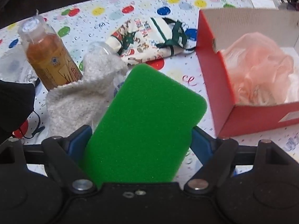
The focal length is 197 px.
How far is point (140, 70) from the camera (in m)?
0.145
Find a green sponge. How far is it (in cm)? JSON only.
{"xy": [150, 119], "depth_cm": 13.4}
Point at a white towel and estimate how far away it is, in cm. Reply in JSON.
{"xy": [82, 93], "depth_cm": 29.3}
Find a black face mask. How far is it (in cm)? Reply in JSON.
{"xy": [1, 106], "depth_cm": 22.9}
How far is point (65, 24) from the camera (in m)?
0.543
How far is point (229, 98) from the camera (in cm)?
22.0
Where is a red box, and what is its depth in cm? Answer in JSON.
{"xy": [224, 93], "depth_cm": 23.8}
